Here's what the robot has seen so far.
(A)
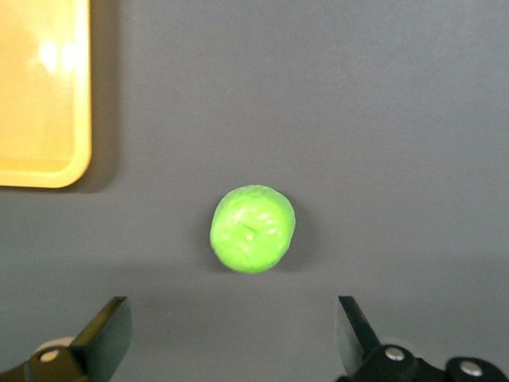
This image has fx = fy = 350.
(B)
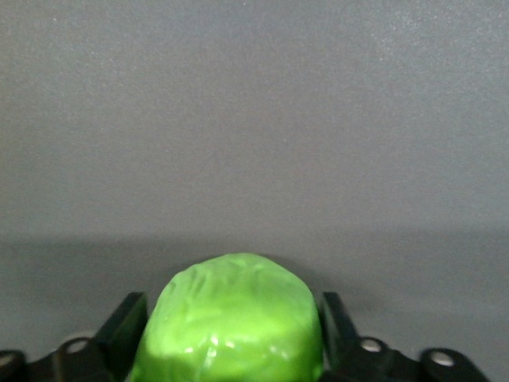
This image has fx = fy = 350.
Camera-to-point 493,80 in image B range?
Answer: It's roughly 0.159 m from the lens.
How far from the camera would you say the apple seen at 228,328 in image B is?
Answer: About 0.113 m.
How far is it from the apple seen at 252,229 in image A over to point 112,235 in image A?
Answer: approx 0.160 m
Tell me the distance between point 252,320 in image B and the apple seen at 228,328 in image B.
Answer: Straight line: 0.008 m.
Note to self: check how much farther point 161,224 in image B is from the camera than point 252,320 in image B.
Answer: 0.054 m more distance.
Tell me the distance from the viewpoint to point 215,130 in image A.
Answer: Roughly 0.335 m.
